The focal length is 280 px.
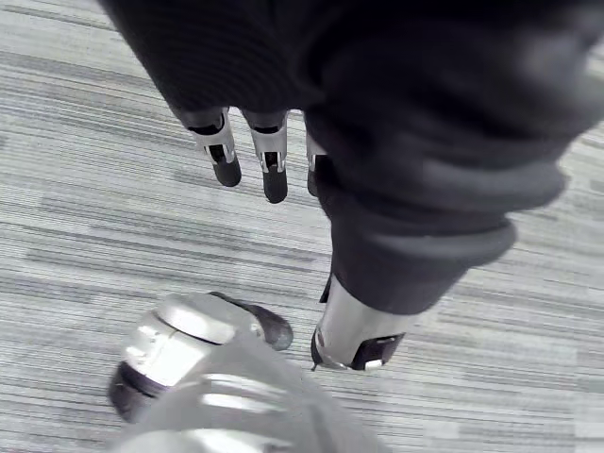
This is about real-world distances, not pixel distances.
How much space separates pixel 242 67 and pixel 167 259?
1.691 feet

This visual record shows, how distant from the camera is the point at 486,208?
2.70 inches

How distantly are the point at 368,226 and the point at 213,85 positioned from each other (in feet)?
0.18

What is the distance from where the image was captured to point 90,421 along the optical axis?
0.45 meters

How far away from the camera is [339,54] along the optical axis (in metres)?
0.05

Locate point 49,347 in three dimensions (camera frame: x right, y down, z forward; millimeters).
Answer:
(-426, 180, 460)

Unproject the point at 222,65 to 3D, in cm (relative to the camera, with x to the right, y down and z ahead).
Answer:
(-2.1, -4.0, 6.6)

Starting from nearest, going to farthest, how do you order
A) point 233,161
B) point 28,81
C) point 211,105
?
1. point 211,105
2. point 233,161
3. point 28,81

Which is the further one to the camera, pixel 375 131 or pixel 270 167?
pixel 270 167

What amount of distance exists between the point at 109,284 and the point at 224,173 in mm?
446

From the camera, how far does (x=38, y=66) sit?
515 mm

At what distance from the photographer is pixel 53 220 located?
0.49 m

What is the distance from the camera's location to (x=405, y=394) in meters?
0.56

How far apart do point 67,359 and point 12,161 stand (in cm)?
35.4

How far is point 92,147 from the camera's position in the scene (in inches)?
20.23

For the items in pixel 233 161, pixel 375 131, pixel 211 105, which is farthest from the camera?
pixel 233 161

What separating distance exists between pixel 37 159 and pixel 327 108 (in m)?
0.66

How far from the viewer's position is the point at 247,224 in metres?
0.55

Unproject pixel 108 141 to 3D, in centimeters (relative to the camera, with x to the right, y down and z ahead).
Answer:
(-37.2, -17.7, 52.0)

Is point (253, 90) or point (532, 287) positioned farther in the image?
point (532, 287)

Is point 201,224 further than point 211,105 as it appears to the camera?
Yes

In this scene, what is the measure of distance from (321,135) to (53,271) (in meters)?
0.60

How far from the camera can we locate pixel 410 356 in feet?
1.87
